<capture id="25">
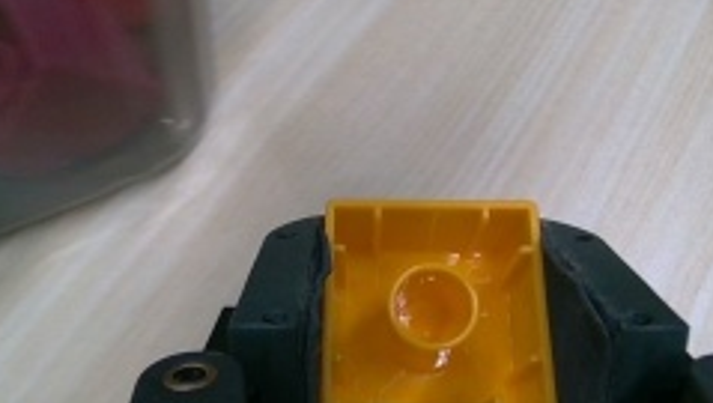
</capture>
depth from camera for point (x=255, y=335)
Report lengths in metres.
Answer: Depth: 0.075 metres.
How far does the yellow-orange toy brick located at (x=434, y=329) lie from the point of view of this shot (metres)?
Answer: Close to 0.094 metres.
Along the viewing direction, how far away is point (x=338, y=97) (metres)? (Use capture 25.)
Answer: It's about 0.176 metres away.
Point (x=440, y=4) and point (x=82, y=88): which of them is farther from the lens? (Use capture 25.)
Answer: That's point (x=440, y=4).
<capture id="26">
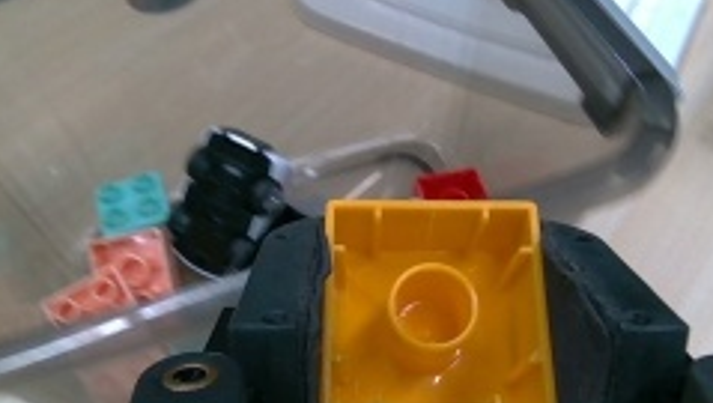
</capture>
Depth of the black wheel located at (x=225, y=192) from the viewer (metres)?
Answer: Estimated at 0.289 metres.
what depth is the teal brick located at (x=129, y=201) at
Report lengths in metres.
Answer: It's roughly 0.310 metres from the lens.
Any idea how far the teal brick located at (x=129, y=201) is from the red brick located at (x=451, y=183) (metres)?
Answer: Looks like 0.154 metres.
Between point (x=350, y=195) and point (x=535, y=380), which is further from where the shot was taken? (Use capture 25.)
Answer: My answer is point (x=350, y=195).
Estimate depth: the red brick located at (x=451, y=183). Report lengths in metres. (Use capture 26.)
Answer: Roughly 0.313 metres from the viewpoint.
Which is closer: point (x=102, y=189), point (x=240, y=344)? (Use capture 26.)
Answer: That's point (x=240, y=344).
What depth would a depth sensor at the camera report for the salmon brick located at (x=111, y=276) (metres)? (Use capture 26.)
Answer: The salmon brick located at (x=111, y=276) sits about 0.267 metres away.
